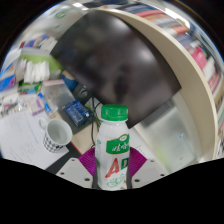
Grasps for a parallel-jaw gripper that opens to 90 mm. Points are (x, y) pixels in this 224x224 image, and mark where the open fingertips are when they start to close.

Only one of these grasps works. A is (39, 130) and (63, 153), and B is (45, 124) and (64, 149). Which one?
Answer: B

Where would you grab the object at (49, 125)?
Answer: [[45, 124], [68, 145]]

